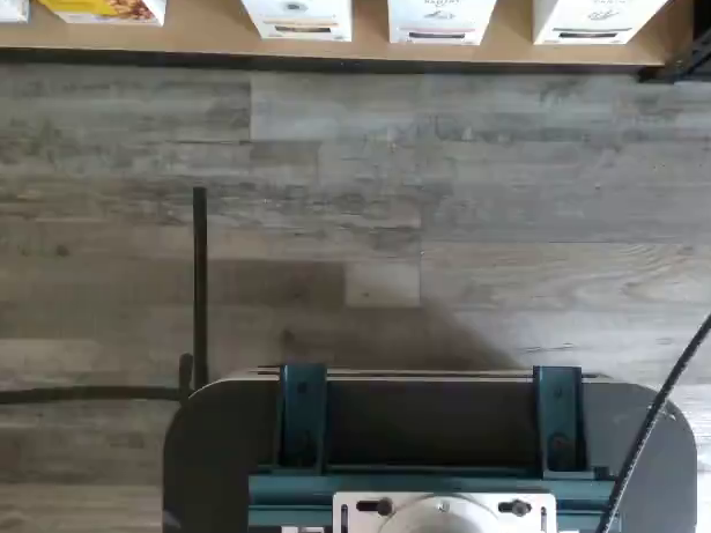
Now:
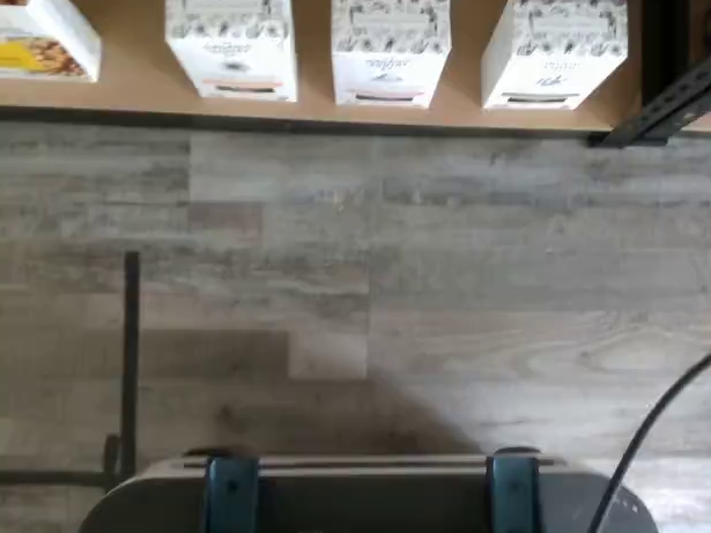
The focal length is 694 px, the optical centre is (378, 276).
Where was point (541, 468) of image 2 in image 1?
[585, 379]
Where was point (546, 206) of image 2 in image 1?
[595, 141]
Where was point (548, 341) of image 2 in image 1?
[594, 273]
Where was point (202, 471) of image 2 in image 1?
[275, 376]
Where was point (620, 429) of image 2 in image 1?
[662, 356]
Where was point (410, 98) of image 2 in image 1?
[463, 35]
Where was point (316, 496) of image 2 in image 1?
[377, 399]
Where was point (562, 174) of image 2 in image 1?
[612, 108]
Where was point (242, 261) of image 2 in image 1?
[300, 197]
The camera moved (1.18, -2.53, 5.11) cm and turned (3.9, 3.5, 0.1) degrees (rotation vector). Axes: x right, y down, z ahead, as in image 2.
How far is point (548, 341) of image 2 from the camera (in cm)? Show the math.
In image 1: (594, 273)
Lens distortion: small
Without the rotation = (594, 273) rotated by (-3.9, -3.5, -0.1) degrees = (549, 320)
Disparity in y = 320 - 341 = -21 px
Pixels from centre = 320 - 276 = 44 px
Depth = (focal length * move down - pixels from centre * move ahead) / disparity = (694 * (-2.53) - 44 * 5.11) / (-21) = (-1755.82 - 224.84) / (-21) = -1980.66 / (-21) = 94.3 cm
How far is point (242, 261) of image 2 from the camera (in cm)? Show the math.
In image 1: (300, 197)
Lens distortion: small
Without the rotation = (300, 197) rotated by (-3.9, -3.5, -0.1) degrees = (257, 244)
Disparity in y = 244 - 261 = -17 px
Pixels from centre = 244 - 276 = -32 px
Depth = (focal length * move down - pixels from centre * move ahead) / disparity = (694 * (-2.53) - (-32) * 5.11) / (-17) = (-1755.82 - (-163.52)) / (-17) = -1592.3 / (-17) = 93.7 cm
